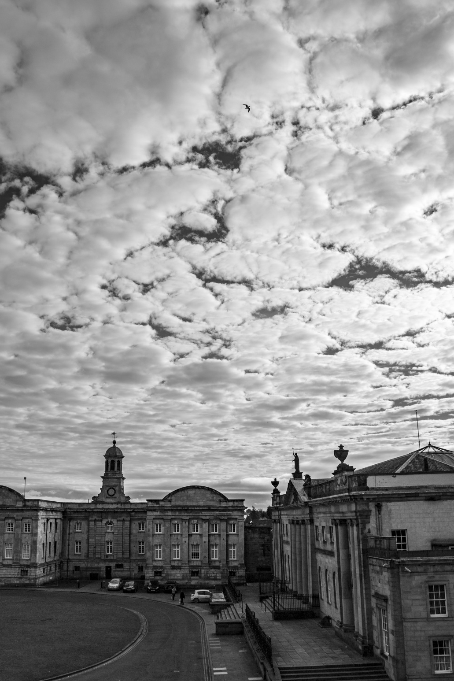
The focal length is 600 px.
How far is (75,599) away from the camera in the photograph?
217 ft

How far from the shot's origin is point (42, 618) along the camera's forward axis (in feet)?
173

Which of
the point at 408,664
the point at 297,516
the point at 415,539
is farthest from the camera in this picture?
the point at 297,516

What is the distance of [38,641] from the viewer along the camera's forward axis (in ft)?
141

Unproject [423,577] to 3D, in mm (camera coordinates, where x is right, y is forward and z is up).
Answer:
(10336, 32016, -12548)

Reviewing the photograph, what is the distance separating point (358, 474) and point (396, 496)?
10.3ft

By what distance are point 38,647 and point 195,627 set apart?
14736mm

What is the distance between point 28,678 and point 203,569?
47949mm

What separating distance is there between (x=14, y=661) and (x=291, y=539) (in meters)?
30.9

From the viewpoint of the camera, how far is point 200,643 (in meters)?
44.6

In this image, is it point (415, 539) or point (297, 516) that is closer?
point (415, 539)

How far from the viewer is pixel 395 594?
105 ft

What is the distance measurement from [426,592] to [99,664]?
68.0 ft

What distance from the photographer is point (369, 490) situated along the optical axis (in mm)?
38220

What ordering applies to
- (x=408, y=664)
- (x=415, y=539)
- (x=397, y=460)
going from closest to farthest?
(x=408, y=664)
(x=415, y=539)
(x=397, y=460)

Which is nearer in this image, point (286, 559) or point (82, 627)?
point (82, 627)

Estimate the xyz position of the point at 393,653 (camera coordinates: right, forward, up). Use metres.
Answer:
(8.67, 31.57, -16.38)

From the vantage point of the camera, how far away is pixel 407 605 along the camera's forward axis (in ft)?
104

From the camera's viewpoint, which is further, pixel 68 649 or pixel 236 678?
pixel 68 649

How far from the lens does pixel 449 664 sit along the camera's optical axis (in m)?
31.4

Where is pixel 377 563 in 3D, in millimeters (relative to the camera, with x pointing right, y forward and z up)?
(8560, 34596, -12794)

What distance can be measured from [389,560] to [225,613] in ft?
94.4

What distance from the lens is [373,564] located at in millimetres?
35378
